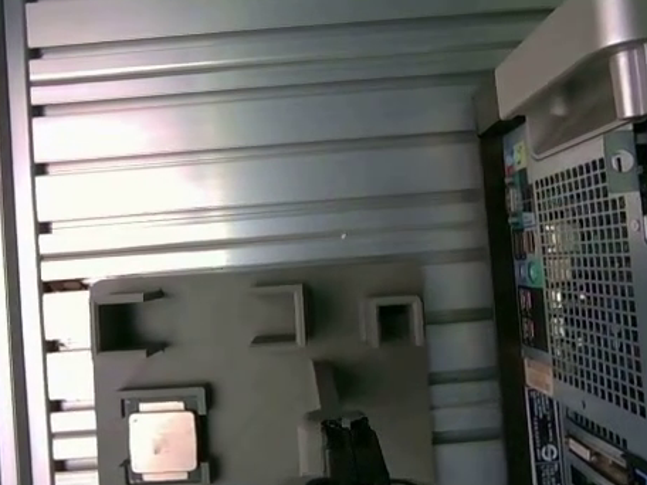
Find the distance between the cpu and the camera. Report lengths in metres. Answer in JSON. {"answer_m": 0.346}
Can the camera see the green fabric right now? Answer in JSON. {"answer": false}
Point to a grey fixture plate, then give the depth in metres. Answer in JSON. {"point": [261, 390], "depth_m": 0.362}
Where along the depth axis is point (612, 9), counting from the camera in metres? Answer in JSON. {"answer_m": 0.215}
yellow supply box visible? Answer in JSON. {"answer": false}
